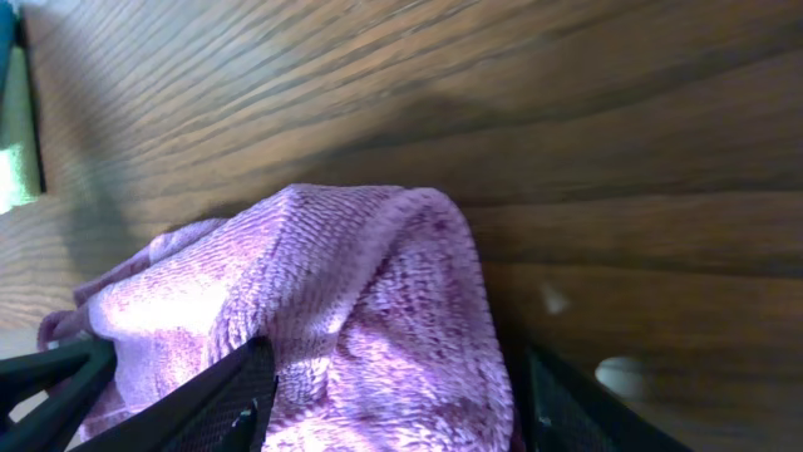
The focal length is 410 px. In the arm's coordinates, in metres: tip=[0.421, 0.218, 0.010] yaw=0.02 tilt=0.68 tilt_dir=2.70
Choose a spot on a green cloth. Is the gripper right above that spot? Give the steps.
Green cloth: pixel (20, 187)
Going straight down, the gripper lands at: (397, 373)
Offset right in the image ~ -0.350 m
Offset up in the image ~ 0.032 m
Image right, in the arm's axes = (cos(yaw), sin(yaw)) = (cos(0.02), sin(0.02)) = (1.000, 0.020)
Image up, in the arm's axes = (-sin(yaw), cos(yaw)) = (-0.020, 1.000)
Move = offset right * image right + offset up * image up = -0.350 * (1.000, 0.020) + 0.032 * (-0.020, 1.000) = (-0.351, 0.025) m
Goal = tip + move = (0.421, 0.218) + (-0.351, 0.025) = (0.070, 0.243) m
Length of the move = sqrt((-0.351)**2 + 0.025**2) = 0.352 m
Lined up (within 0.02 m)? 0.352 >= 0.02, so no
